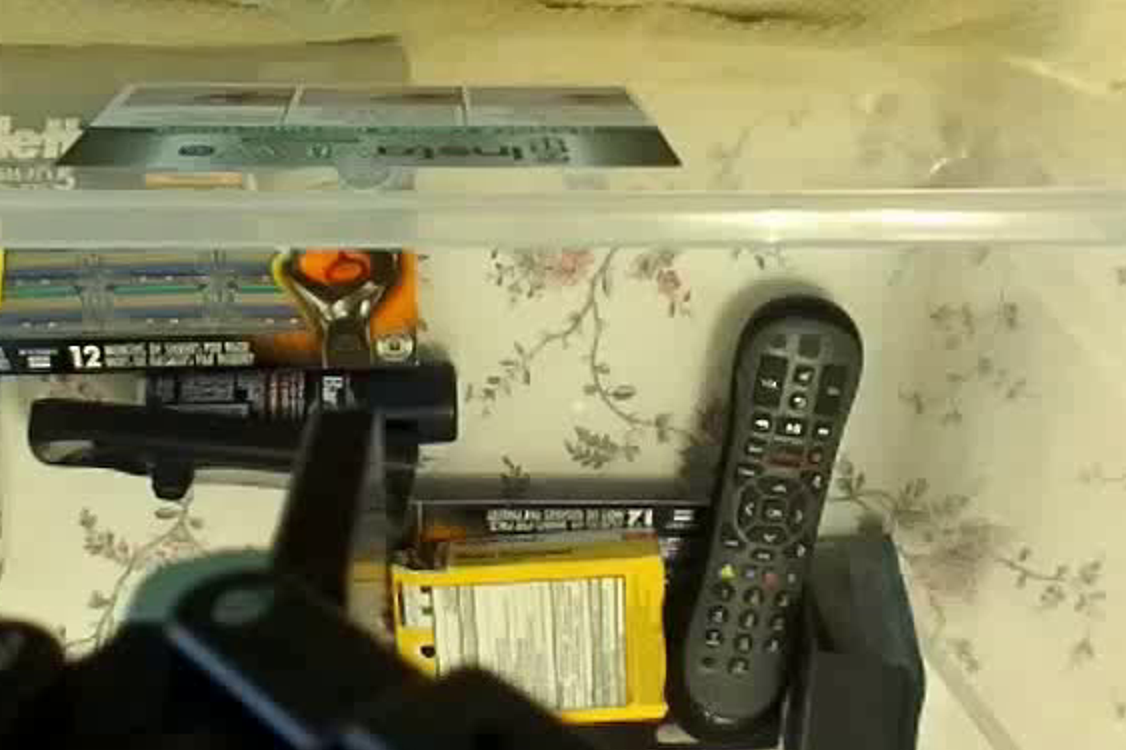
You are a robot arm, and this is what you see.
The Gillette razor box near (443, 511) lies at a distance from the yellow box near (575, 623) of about 7.1 centimetres.
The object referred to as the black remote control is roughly 18.4 centimetres long.
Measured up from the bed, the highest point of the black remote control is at 3.0 centimetres.
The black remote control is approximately 4.2 centimetres in width.
